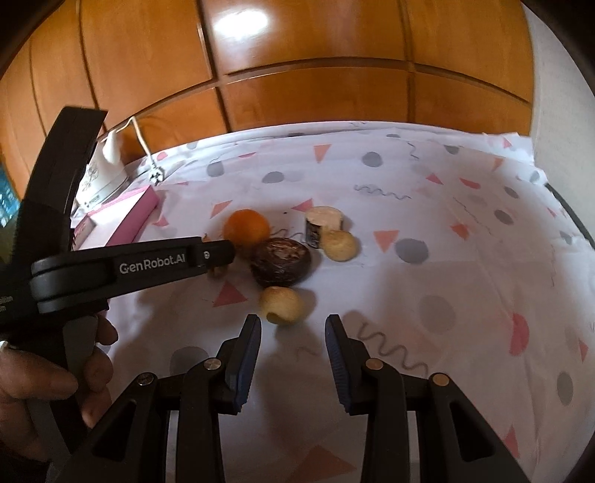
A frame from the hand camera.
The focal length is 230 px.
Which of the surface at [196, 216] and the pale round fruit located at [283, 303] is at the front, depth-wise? The pale round fruit located at [283, 303].
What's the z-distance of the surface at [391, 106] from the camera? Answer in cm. The surface at [391, 106] sits about 35.2 cm away.
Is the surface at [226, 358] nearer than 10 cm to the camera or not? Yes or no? yes
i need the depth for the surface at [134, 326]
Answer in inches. 6.0 in from the camera.
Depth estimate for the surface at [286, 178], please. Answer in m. That's 0.290 m.
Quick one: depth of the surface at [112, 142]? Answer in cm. Its depth is about 34.6 cm.
